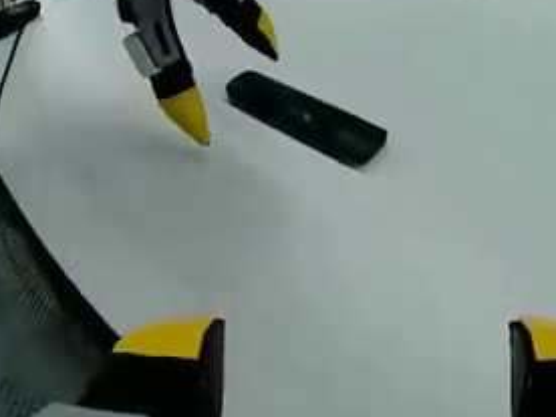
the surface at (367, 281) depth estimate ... 25.1cm.
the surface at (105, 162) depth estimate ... 34.4cm.
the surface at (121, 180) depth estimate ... 32.9cm.
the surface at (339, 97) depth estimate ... 36.0cm.
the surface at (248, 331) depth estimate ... 24.2cm.
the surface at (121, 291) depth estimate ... 26.6cm.
